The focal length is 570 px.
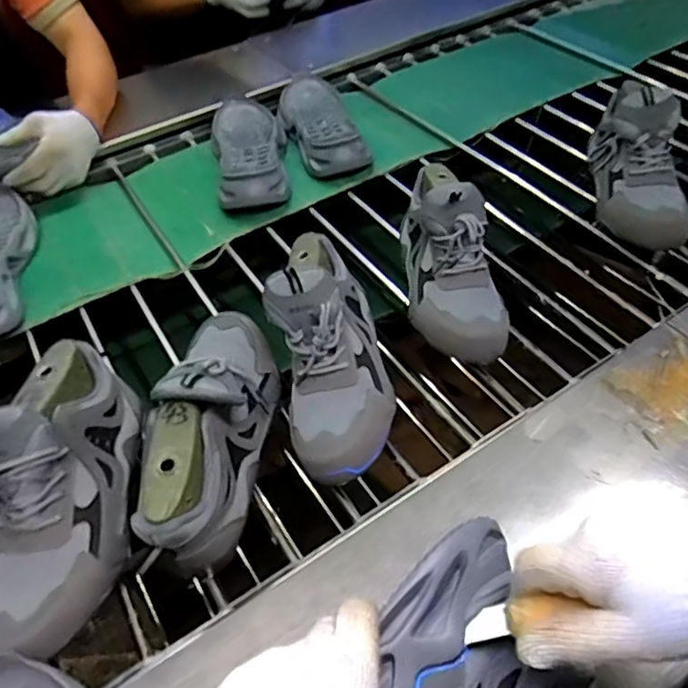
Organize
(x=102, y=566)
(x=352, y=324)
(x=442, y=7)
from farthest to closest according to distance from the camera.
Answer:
1. (x=442, y=7)
2. (x=352, y=324)
3. (x=102, y=566)

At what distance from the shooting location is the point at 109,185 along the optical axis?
3.189 ft

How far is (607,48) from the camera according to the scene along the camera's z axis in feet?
3.585

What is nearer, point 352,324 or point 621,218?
point 352,324

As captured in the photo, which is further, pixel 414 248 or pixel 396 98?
pixel 396 98

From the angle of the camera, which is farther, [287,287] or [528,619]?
[287,287]

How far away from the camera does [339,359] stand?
22.42 inches

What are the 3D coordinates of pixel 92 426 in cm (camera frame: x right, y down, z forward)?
(-23.5, 7.9, 54.6)

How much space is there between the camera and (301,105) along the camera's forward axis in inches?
42.22

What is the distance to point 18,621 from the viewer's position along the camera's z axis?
1.445 feet

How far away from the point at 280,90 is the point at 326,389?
74.3 cm

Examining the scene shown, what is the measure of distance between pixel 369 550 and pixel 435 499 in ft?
0.253

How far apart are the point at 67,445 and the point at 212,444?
0.129 m

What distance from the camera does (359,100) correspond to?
3.684 feet

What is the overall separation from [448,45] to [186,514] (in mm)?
1121

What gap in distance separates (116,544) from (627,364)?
0.526 m

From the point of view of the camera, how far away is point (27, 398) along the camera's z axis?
51.2cm

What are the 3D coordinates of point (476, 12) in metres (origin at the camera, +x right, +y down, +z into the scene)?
(0.308, -0.760, 1.348)

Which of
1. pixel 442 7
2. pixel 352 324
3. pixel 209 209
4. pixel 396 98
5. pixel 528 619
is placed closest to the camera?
pixel 528 619

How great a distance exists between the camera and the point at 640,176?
0.742m

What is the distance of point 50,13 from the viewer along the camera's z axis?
1.069 m

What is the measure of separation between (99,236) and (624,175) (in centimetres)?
75.3

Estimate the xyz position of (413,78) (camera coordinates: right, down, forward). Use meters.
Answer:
(0.141, -0.528, 1.170)
